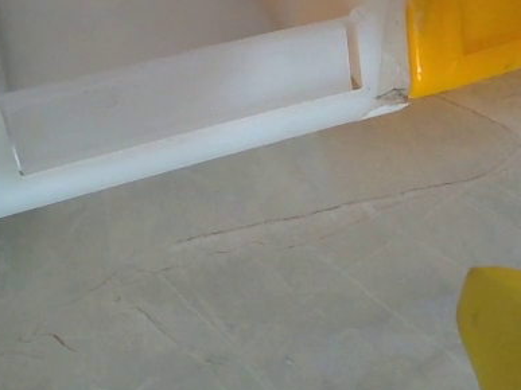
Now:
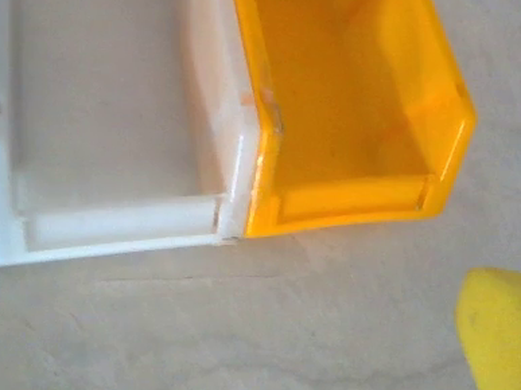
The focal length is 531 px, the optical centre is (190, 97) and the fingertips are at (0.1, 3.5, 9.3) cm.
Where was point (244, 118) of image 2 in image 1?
out of view
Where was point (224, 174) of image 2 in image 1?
out of view
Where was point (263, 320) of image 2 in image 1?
[490, 251]
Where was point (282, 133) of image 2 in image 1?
out of view
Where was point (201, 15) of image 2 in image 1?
out of view
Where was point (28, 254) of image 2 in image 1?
[24, 183]
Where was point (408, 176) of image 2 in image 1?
out of view
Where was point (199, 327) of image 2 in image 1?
[380, 286]
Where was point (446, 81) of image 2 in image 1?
out of view
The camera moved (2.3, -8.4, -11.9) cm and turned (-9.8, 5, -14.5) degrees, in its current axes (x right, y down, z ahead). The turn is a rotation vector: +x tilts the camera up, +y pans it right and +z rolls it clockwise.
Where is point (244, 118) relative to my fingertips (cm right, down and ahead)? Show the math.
Same point in image 1: out of view, so can't triangulate
Estimated depth ≈ 24.3 cm
Right of the camera = (x - centre x) * depth / focal length = (244 - 190) * 24.3 / 531 = 2.5 cm
Down from the camera = (y - centre y) * depth / focal length = (118 - 97) * 24.3 / 531 = 1.0 cm
From the fingertips = (right, down, depth) - fingertips = (2.5, 1.0, 24.3) - (0.1, 3.5, 9.3) = (2.4, -2.5, 15.0) cm
Would closing now pinch that exact spot? no
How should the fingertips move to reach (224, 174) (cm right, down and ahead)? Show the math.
Same point in image 1: out of view, so can't triangulate
Estimated depth ≈ 26.6 cm
Right of the camera = (x - centre x) * depth / focal length = (224 - 190) * 26.6 / 531 = 1.7 cm
Down from the camera = (y - centre y) * depth / focal length = (174 - 97) * 26.6 / 531 = 3.9 cm
From the fingertips = (right, down, depth) - fingertips = (1.7, 3.9, 26.6) - (0.1, 3.5, 9.3) = (1.6, 0.4, 17.3) cm
Would closing now pinch that exact spot? no
